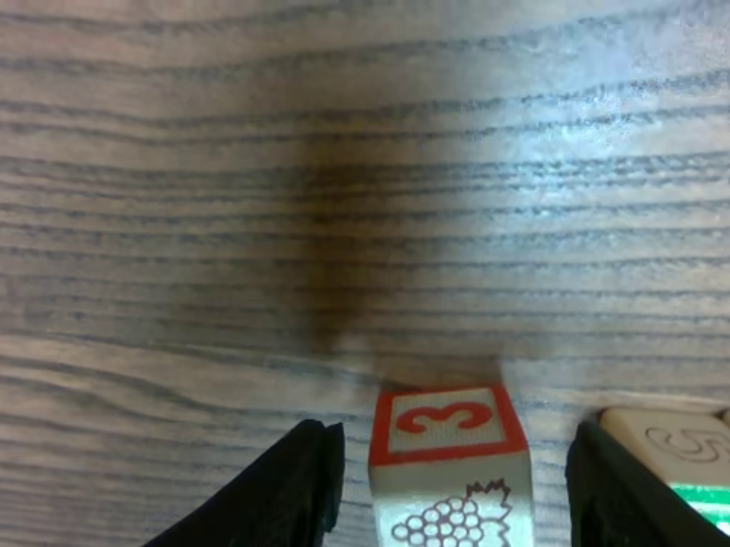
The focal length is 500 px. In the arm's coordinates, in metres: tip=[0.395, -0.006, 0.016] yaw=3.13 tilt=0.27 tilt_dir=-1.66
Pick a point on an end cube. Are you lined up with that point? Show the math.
End cube: at (447, 433)
Going straight down, the gripper lands at: (433, 450)
Offset right in the image ≈ 0.003 m
Offset up in the image ≈ 0.002 m
Image right, in the arm's axes = (cos(yaw), sin(yaw)) = (cos(3.13), sin(3.13)) = (-1.000, 0.012)
Image up, in the arm's axes = (-sin(yaw), cos(yaw)) = (-0.012, -1.000)
Move = offset right × image right + offset up × image up = 0.003 × (-1.000, 0.012) + 0.002 × (-0.012, -1.000) = (-0.003, -0.002) m
Goal = tip + move = (0.395, -0.006) + (-0.003, -0.002) = (0.392, -0.008) m
Length of the move = √((-0.003)² + (-0.002)²) = 0.004 m
Lined up (within 0.02 m)? 0.004 < 0.02, so yes
